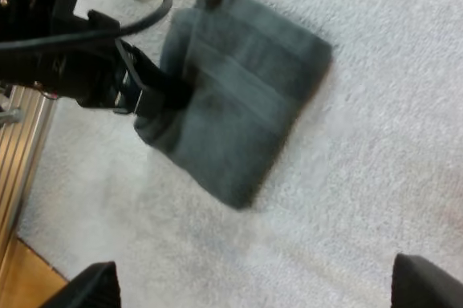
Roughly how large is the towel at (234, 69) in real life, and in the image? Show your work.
True size: about 15.9 cm
Endpoints: (180, 166), (269, 9)
Size in pixels = sqrt((269 - 180)^2 + (166 - 9)^2) = 180 px
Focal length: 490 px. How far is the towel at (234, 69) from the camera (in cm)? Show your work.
Distance from the camera = focal length * true size / size in pixels = 490 * 15.9 / 180 = 43.3 cm
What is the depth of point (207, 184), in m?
0.432
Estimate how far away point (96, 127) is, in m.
0.536
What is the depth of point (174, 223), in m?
0.451
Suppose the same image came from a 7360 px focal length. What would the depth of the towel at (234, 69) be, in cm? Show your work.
Distance from the camera = focal length * true size / size in pixels = 7360 * 15.9 / 180 = 650.1 cm
